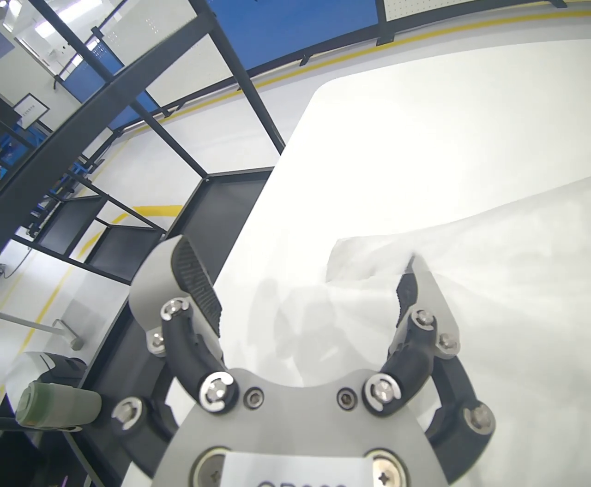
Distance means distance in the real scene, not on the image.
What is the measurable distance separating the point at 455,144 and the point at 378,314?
0.533 ft

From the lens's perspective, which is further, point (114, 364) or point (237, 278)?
point (114, 364)

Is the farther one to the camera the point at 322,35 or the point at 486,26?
the point at 322,35

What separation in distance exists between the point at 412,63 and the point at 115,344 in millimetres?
858

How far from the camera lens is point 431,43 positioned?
1.42 metres

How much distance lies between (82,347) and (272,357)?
5.602 ft

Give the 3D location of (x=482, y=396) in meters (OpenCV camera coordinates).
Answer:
(0.090, 0.076, 0.101)

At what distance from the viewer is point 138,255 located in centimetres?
126.0

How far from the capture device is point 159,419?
66 millimetres

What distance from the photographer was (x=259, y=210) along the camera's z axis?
0.809ft

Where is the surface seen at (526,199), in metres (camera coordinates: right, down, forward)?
(0.154, -0.030, 0.140)

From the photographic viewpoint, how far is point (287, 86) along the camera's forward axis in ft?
6.28

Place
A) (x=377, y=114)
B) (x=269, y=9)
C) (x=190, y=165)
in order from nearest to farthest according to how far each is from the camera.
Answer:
1. (x=377, y=114)
2. (x=190, y=165)
3. (x=269, y=9)

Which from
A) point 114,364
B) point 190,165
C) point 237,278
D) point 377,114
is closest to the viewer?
point 237,278

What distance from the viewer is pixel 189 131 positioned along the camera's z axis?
2.19 meters

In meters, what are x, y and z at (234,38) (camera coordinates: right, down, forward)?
(-0.623, -1.898, 1.920)

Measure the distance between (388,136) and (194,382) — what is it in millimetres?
252

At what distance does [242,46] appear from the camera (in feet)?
6.50

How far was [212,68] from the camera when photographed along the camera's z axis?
7.269ft

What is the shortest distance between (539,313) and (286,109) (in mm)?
1940

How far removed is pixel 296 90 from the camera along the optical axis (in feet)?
5.92

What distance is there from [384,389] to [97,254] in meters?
2.01

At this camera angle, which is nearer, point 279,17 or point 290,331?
point 290,331
